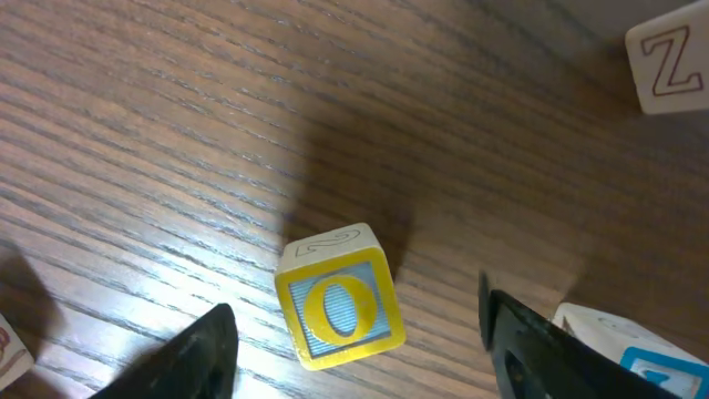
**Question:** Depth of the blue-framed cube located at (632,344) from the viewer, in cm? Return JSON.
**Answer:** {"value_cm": 10.4}

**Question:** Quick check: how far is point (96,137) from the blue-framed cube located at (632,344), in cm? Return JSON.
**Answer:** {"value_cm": 17.3}

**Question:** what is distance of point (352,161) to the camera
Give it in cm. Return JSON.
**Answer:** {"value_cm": 11.9}

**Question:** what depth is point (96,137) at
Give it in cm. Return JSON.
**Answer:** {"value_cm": 11.2}

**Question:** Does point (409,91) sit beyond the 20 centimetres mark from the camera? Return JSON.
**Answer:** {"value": false}

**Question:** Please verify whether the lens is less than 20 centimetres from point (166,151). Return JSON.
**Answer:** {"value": true}

